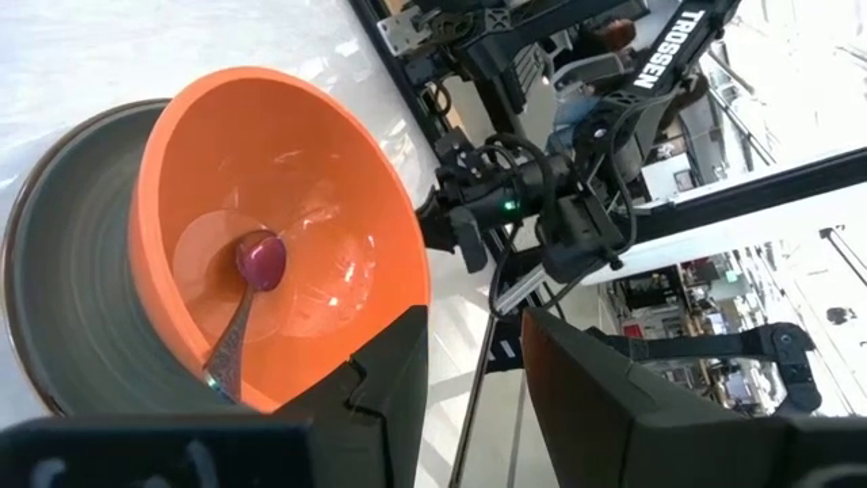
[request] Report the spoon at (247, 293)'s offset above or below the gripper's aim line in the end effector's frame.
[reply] Go 2.6 inches down.
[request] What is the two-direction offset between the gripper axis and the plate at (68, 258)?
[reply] Move 8.2 inches left and 1.1 inches down.
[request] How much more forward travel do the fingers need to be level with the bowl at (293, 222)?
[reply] The bowl at (293, 222) is 9.0 inches ahead.
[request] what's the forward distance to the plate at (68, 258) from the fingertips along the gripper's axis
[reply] I'd say 4.7 inches.
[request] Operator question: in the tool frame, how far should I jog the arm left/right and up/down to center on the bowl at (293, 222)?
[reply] The gripper should go 4.8 inches left and 1.6 inches down.
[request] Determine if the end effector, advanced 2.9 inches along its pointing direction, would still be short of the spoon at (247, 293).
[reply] Yes.
